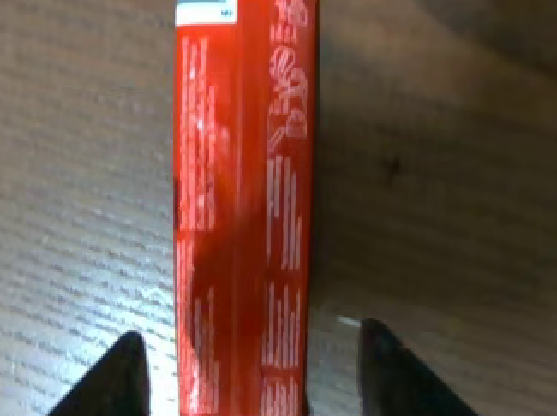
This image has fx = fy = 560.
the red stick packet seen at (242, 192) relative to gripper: 0.0 cm right, 1.9 cm up and 3.1 cm forward.
